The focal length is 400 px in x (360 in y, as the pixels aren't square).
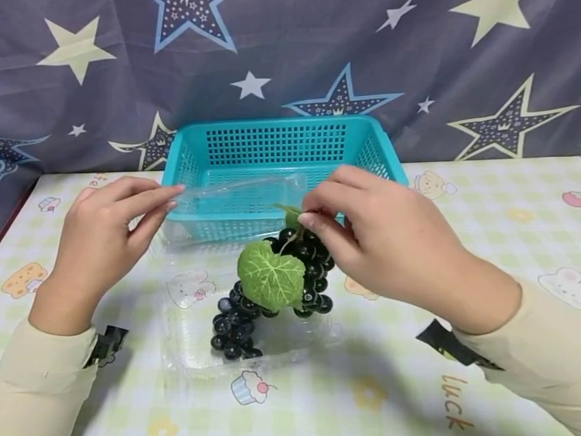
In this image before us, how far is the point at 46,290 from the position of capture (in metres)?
0.35

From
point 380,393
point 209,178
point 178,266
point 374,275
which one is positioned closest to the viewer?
point 374,275

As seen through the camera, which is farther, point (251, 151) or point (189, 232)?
point (251, 151)

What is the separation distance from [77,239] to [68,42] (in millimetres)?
353

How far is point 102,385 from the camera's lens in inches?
18.35

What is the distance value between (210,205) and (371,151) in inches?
11.62

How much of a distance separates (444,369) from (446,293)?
0.854 feet

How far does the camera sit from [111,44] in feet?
1.78

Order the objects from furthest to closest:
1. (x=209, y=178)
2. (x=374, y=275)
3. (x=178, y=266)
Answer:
(x=209, y=178)
(x=178, y=266)
(x=374, y=275)

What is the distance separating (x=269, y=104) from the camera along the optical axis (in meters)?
0.67

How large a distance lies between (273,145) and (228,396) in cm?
47.5

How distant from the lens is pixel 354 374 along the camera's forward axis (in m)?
0.50

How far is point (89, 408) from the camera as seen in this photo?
447mm

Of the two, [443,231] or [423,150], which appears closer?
[443,231]

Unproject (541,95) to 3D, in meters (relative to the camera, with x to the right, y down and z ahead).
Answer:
(0.395, -0.217, 0.692)

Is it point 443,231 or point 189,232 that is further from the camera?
point 189,232

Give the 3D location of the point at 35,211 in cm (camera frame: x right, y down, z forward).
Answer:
(-46.0, -1.2, 65.6)

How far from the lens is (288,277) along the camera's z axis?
1.221 feet

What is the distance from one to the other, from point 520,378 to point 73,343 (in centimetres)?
35.4

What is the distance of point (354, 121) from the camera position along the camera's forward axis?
0.72 metres

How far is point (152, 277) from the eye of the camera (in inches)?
22.49

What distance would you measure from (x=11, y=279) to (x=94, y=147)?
29.9 centimetres

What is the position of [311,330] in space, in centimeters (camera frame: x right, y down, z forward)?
(2.6, 16.2, 53.8)
